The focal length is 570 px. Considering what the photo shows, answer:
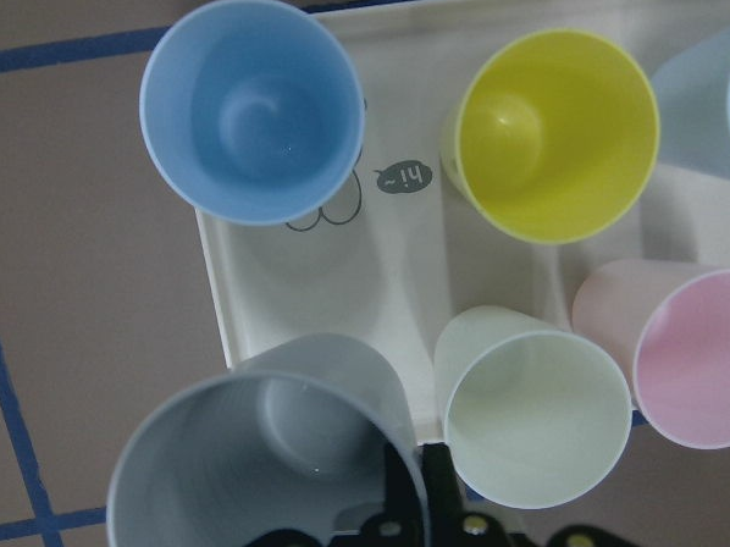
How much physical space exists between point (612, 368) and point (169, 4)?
0.251 metres

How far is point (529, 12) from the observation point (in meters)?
0.273

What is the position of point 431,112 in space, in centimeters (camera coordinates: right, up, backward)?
(3.3, 8.0, -28.1)

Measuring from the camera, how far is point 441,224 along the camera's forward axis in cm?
29.2

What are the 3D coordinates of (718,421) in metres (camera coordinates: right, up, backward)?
(0.151, -0.063, -0.238)

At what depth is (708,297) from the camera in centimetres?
26.2

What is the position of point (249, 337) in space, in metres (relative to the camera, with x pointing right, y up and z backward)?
(-0.060, -0.033, -0.296)

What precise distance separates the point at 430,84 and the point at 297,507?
0.654ft

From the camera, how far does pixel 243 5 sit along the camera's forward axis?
0.190 metres

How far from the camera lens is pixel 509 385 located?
301 millimetres

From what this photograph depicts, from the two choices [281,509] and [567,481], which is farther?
[567,481]

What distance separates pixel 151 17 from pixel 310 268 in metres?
0.139

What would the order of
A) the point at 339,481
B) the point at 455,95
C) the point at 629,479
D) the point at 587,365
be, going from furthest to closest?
the point at 629,479
the point at 455,95
the point at 587,365
the point at 339,481

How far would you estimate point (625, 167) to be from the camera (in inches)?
8.51

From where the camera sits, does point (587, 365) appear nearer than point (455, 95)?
Yes

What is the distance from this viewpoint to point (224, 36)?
0.210 m

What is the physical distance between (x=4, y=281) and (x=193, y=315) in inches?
3.68

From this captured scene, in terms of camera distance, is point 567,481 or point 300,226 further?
point 300,226

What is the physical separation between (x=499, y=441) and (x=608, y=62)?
0.168 meters

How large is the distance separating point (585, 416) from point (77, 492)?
0.873 feet

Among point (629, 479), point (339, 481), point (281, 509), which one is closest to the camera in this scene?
point (281, 509)

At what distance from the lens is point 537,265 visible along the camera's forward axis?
297mm

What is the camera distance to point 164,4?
0.263 metres
